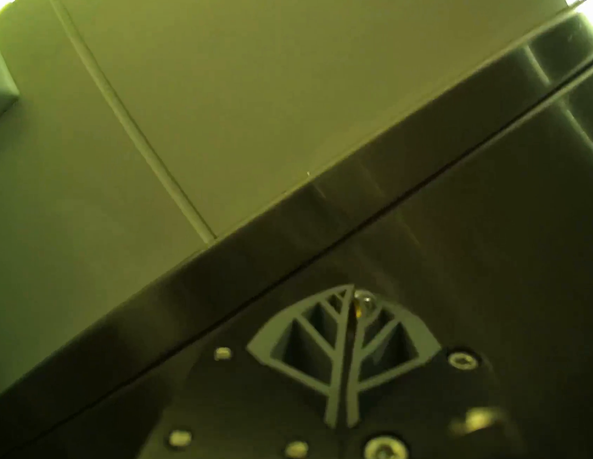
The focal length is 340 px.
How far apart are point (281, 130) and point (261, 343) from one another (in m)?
0.230

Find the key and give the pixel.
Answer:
(361, 309)

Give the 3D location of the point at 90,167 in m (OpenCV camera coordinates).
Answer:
(-0.186, -0.053, 0.303)

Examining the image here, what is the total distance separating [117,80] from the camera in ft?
0.950

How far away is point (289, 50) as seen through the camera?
0.918 feet

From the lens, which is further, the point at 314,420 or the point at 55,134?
the point at 55,134

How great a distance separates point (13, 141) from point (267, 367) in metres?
0.364

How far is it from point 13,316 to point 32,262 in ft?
0.223

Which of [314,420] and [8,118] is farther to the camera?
[8,118]

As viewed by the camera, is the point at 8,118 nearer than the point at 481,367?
No

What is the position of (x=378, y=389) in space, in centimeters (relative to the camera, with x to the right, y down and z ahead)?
(1.7, 3.5, 7.3)

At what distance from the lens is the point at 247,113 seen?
0.289 m

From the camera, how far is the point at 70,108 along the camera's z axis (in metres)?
0.295

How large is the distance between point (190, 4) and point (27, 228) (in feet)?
0.852

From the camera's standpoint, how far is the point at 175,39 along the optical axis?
0.282 meters

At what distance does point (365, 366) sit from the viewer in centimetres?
8.4

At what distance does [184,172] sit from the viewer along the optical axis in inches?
11.77

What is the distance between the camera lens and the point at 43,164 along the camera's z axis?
304 millimetres
